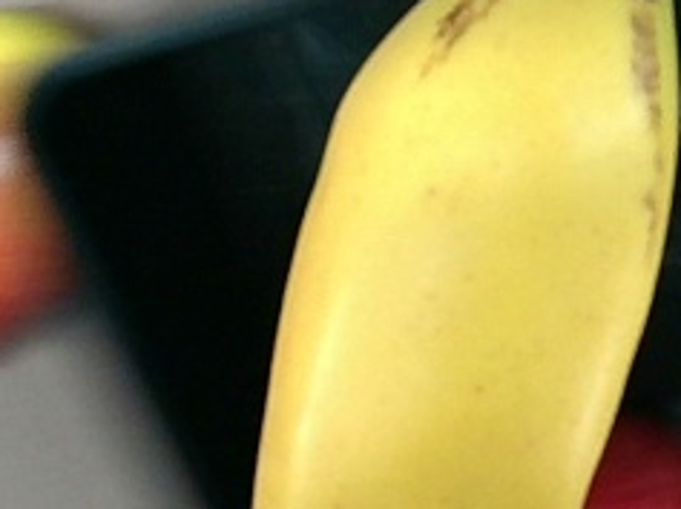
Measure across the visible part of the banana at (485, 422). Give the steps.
Real size: about 3.5 cm
Edges: (275, 366), (600, 454)
Size in the image = sqrt((600 - 275)^2 + (454 - 366)^2) = 337 px
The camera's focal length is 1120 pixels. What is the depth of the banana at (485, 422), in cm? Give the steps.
Depth = focal length * real size / size in the image = 1120 * 3.5 / 337 = 11.6 cm
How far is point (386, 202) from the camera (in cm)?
10.8
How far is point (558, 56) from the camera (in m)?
0.106
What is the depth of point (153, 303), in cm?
25.9
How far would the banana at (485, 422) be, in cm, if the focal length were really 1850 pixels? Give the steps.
Depth = focal length * real size / size in the image = 1850 * 3.5 / 337 = 19.2 cm
